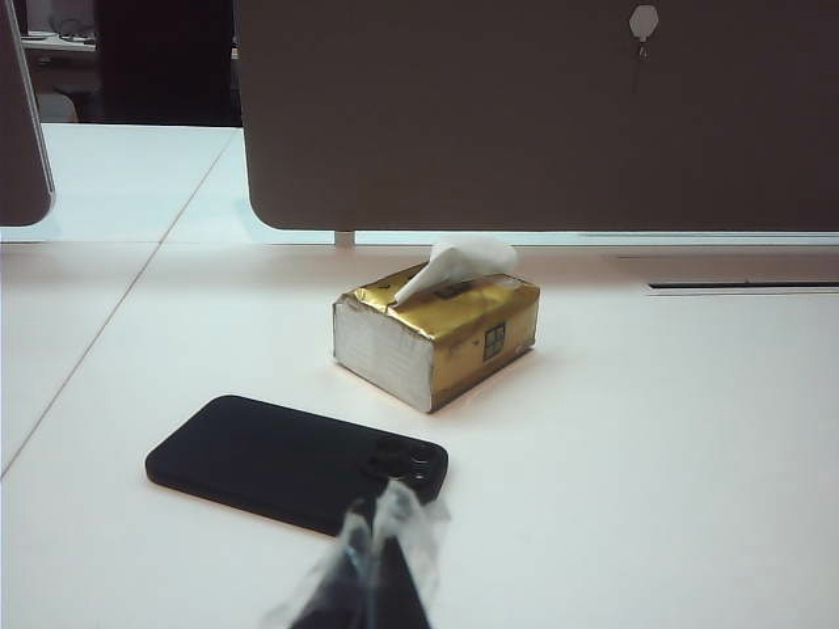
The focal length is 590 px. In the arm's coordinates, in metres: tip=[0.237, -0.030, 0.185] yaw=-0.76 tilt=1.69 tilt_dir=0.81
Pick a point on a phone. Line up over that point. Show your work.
Phone: at (295, 461)
Spot straight below the gripper: below the picture
Error right in the picture ≈ -0.067 m
Error up in the picture ≈ 0.212 m
Picture right, in the arm's axes = (cos(yaw), sin(yaw)) = (cos(-0.76), sin(-0.76)) = (0.725, -0.689)
Picture up, in the arm's axes = (-sin(yaw), cos(yaw)) = (0.689, 0.725)
Move = error right × picture right + error up × picture up = -0.067 × (0.725, -0.689) + 0.212 × (0.689, 0.725) = (0.097, 0.200) m
New position = tip + move = (0.237, -0.030) + (0.097, 0.200) = (0.334, 0.170) m
Length of the move = √(0.097² + 0.200²) = 0.222 m
Lined up before moving (within 0.02 m)? 0.222 ≥ 0.02, so no
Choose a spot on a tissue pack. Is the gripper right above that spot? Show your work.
Tissue pack: at (437, 334)
Spot straight below the gripper: below the picture
Error right in the picture ≈ 0.013 m
Error up in the picture ≈ 0.283 m
Picture right, in the arm's axes = (cos(yaw), sin(yaw)) = (cos(-0.76), sin(-0.76)) = (0.725, -0.689)
Picture up, in the arm's axes = (-sin(yaw), cos(yaw)) = (0.689, 0.725)
Move = error right × picture right + error up × picture up = 0.013 × (0.725, -0.689) + 0.283 × (0.689, 0.725) = (0.204, 0.196) m
New position = tip + move = (0.237, -0.030) + (0.204, 0.196) = (0.441, 0.166) m
Length of the move = √(0.204² + 0.196²) = 0.283 m
Lined up (within 0.02 m)? 0.283 ≥ 0.02, so no
